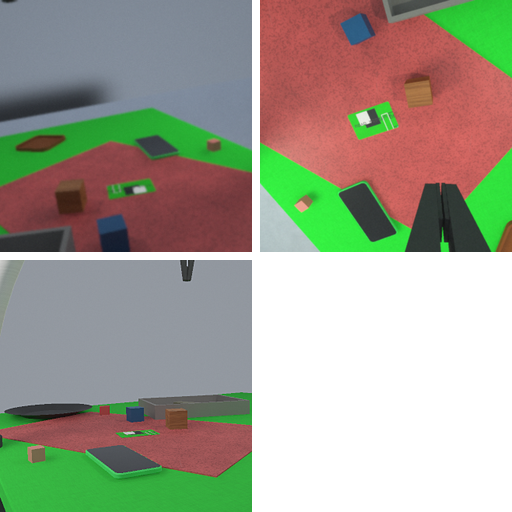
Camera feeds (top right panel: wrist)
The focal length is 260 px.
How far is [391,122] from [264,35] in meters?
0.27

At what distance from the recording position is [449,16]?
42.5 centimetres

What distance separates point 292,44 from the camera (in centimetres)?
48.9

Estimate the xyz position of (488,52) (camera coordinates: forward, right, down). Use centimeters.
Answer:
(43.2, 17.3, -12.6)

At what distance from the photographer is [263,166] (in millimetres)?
597

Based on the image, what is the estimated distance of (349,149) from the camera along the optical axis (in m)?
0.54

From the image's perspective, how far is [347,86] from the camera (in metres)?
0.50

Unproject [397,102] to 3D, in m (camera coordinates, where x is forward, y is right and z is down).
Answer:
(0.491, 0.022, -0.044)

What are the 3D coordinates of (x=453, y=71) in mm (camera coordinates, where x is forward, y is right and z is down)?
(453, 117, -95)

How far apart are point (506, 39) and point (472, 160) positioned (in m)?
0.23

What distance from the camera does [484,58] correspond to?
43.5cm

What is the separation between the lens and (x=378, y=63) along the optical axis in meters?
0.47

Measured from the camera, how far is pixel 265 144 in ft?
1.88

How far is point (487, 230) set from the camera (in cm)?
55.8
